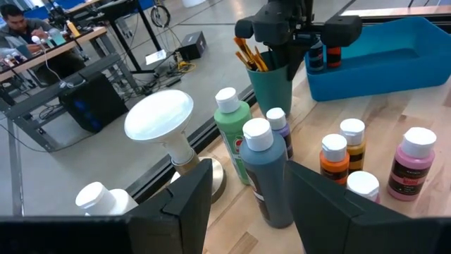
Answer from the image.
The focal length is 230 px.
Ranked by vertical place in the image, with rank 1 nearest the top edge, which of the blue-labelled bottle at (263, 148) or the teal cup at (271, 84) has the higher-numbered rank? -> the blue-labelled bottle
If pixel size alone were used to judge real size, would that method overestimate or underestimate the teal cup at (271, 84) relative to the blue-labelled bottle at (263, 148)? -> underestimate
